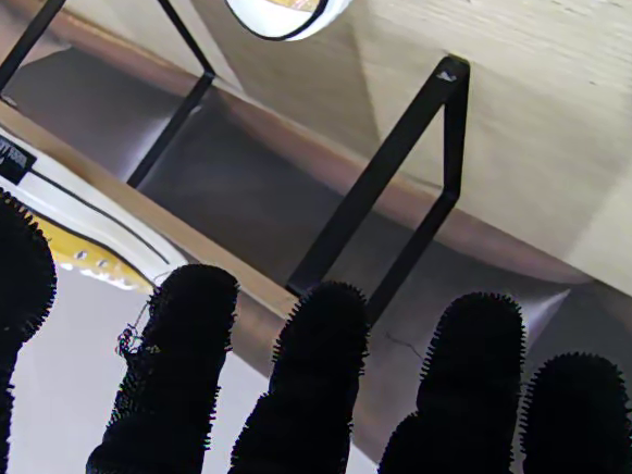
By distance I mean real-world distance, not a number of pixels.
* **line length the spot at <517, 277> to the spot at <583, 41>:** 27.4 centimetres
* **foreground pick, the spot at <583, 41> vs the spot at <493, 160>:** the spot at <583, 41>
* **closer one (the spot at <606, 123>, the spot at <281, 142>):** the spot at <606, 123>
